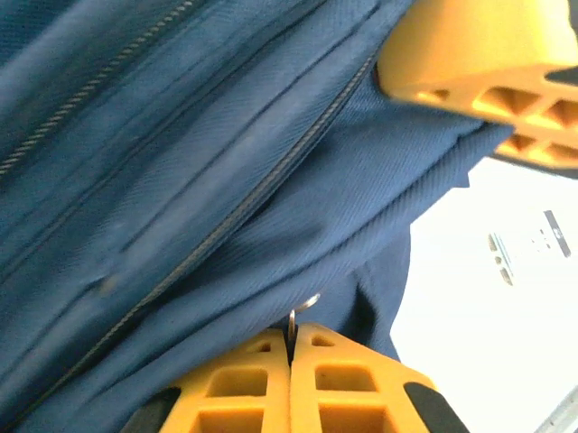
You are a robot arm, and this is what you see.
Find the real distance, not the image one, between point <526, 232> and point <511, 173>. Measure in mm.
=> Best guess: 60 millimetres.
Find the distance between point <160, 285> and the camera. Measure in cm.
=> Somewhere near 6.9 centimetres.
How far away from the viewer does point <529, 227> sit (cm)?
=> Around 32.8 centimetres.
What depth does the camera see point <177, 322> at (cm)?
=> Depth: 6.6 centimetres.
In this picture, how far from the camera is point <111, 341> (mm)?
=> That's 69 millimetres.
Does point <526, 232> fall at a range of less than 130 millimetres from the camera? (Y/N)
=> N
